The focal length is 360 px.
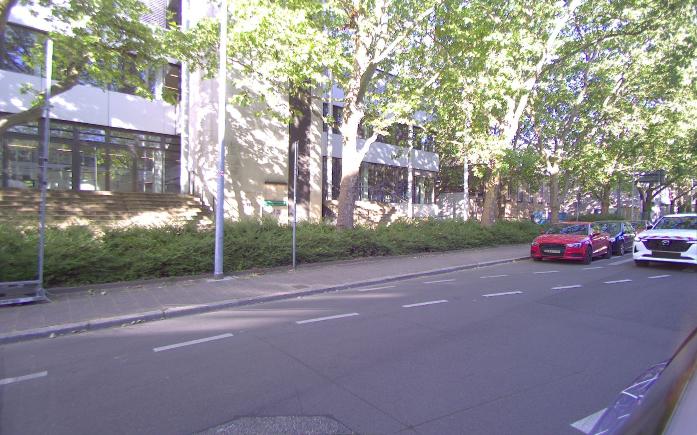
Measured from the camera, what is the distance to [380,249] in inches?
459

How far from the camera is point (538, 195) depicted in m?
55.3

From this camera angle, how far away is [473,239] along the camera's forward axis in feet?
49.5

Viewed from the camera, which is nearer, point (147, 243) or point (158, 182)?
point (147, 243)

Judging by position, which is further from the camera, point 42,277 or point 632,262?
point 632,262

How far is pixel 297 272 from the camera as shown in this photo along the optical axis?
8.86 m

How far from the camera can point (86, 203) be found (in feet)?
42.6

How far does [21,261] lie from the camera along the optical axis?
6.21m

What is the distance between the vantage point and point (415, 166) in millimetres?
32471

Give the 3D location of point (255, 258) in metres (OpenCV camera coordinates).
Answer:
(-2.21, 1.08, 9.04)

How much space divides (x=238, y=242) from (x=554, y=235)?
34.8ft

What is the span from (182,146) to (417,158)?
2161cm

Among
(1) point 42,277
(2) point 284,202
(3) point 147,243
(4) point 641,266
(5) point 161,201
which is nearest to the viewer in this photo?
(1) point 42,277

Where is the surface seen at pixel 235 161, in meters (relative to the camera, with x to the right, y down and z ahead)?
(-5.04, -2.31, 16.76)

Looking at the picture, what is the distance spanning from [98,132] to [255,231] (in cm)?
1522

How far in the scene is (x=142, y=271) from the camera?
23.9ft

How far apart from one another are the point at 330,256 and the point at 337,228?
1.49m

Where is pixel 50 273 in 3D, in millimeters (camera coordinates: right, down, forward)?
(-5171, 1012, 6348)

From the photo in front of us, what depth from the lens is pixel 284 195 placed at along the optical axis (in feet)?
60.5

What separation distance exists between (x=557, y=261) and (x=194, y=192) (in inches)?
606

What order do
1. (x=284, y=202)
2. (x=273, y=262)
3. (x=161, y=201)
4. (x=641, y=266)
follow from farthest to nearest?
(x=284, y=202) → (x=161, y=201) → (x=641, y=266) → (x=273, y=262)

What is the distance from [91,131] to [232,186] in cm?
931

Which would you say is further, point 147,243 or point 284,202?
point 284,202
